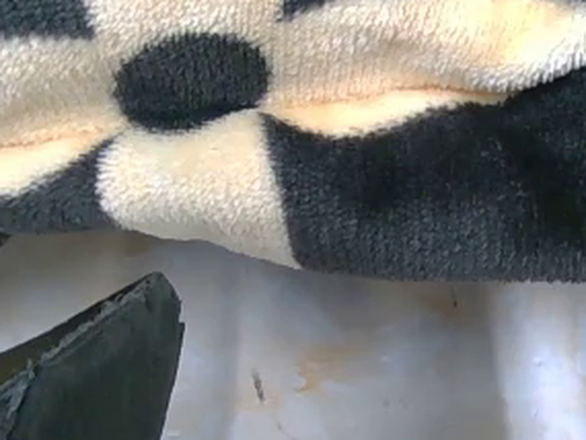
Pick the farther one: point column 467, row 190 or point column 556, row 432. Point column 556, row 432
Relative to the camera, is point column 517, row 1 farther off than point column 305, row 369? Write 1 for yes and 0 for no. 0
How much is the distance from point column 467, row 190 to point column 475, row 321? 0.086 metres
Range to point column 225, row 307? 0.227 metres
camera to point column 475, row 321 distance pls 0.211 metres
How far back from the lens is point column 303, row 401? 0.210 metres
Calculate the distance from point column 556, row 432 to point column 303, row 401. 0.064 metres
